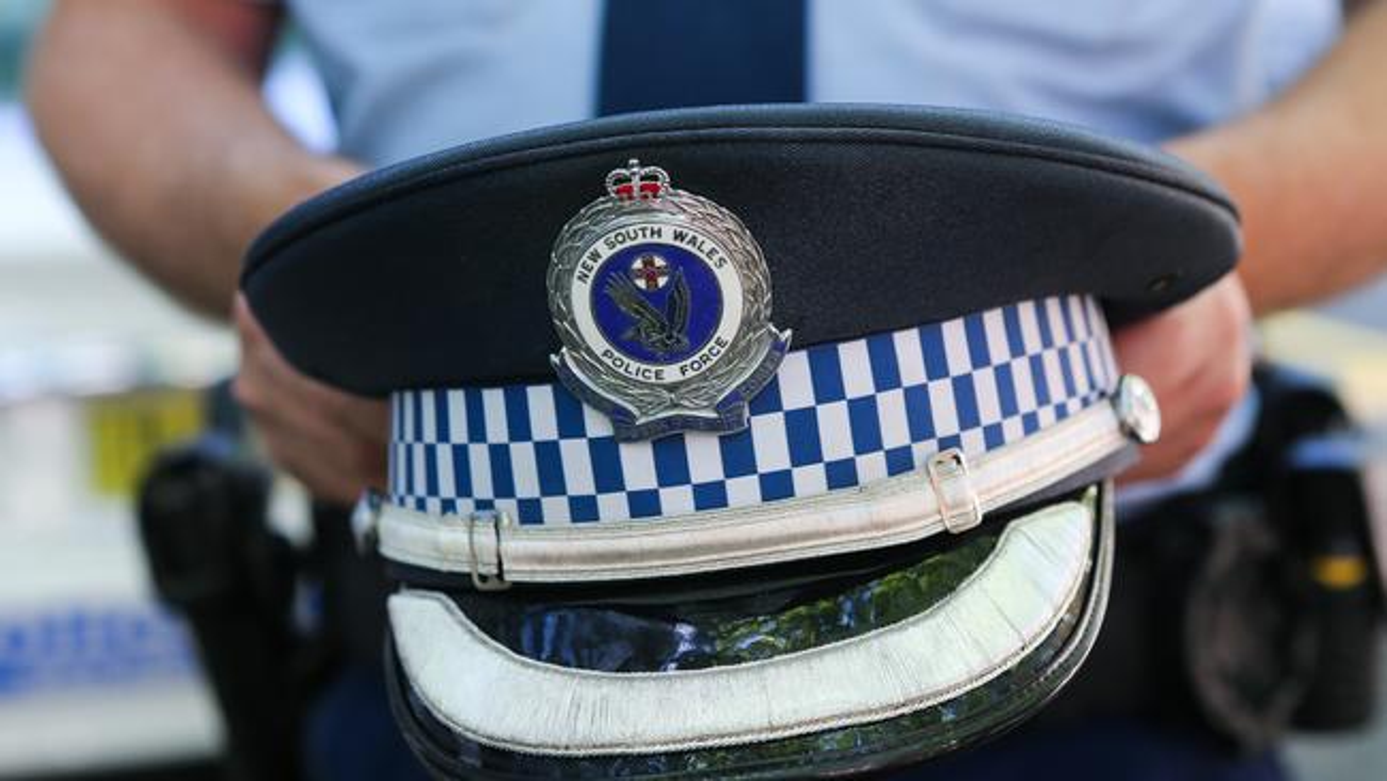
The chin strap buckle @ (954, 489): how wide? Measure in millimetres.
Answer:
9 mm
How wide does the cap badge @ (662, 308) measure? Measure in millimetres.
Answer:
56 mm
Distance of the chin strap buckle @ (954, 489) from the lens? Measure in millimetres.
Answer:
546 mm
